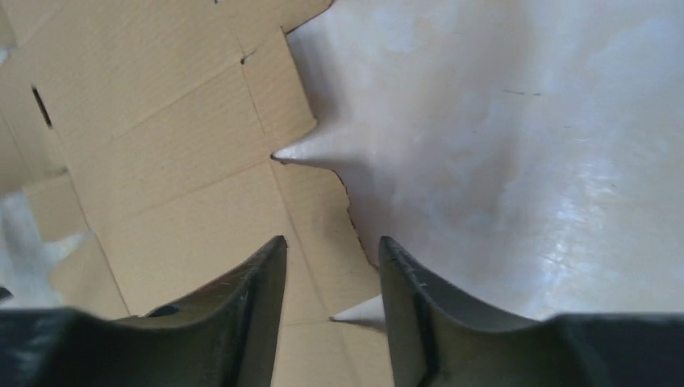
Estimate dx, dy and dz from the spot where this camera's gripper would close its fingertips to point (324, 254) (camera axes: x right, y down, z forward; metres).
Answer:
(-0.005, 0.010, 0.030)

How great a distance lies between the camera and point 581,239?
0.425 feet

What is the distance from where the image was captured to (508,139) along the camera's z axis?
5.23 inches

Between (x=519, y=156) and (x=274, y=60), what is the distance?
0.385 feet

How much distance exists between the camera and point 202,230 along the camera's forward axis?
0.212 metres

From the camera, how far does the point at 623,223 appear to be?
123 millimetres

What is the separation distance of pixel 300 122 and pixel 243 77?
3.9 centimetres

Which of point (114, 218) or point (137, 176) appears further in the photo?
point (114, 218)

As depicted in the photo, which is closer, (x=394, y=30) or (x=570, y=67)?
(x=570, y=67)

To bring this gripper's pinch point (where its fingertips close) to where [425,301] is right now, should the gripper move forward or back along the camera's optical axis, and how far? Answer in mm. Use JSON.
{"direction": "back", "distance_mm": 69}

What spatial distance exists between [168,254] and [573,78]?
0.239 meters

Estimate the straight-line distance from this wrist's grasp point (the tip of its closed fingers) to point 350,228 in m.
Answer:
0.023

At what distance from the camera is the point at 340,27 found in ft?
0.493

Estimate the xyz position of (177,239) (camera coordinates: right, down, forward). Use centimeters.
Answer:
(-10.6, 2.8, 22.4)

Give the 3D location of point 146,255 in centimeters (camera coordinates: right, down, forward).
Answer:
(-13.7, 4.2, 24.1)

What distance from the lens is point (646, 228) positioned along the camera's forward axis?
0.121 m

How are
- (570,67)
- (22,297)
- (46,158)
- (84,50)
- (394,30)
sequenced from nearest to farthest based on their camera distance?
(570,67) < (394,30) < (84,50) < (46,158) < (22,297)

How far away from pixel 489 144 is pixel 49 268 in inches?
14.40

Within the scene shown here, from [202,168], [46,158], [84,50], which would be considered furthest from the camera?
[46,158]

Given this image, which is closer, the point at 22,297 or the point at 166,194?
the point at 166,194

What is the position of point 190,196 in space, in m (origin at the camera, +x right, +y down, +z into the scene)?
(-0.092, 0.000, 0.211)

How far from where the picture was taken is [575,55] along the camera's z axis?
0.119 meters

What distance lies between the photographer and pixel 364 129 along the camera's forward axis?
15.6cm

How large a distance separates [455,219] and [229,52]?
0.450 ft

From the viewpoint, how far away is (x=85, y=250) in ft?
0.893

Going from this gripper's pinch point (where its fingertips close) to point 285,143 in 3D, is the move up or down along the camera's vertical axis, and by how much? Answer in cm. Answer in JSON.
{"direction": "up", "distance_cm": 4.6}

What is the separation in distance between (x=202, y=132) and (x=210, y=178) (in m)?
0.026
